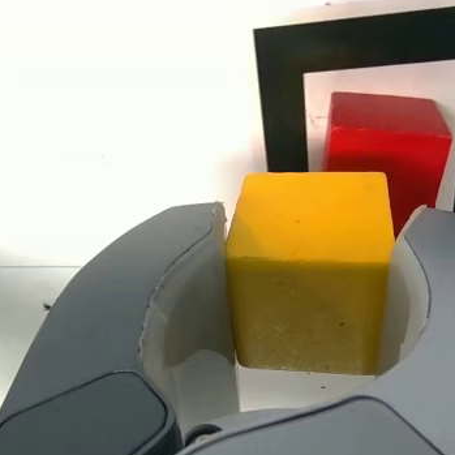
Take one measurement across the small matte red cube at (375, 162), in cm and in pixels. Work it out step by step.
Physical span ≈ 3.9 cm
Edge pixels: (325, 157), (442, 170)
Apparent span = √((442 − 325)² + (170 − 157)²) = 118 px
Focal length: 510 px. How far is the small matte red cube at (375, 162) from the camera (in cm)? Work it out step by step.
Depth = focal length × physical span ÷ apparent span = 510 × 3.9 ÷ 118 = 16.9 cm
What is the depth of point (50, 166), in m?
0.246
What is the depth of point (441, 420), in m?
0.061
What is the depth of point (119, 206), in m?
0.252
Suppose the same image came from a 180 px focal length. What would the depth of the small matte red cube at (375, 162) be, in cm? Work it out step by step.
Depth = focal length × physical span ÷ apparent span = 180 × 3.9 ÷ 118 = 5.9 cm
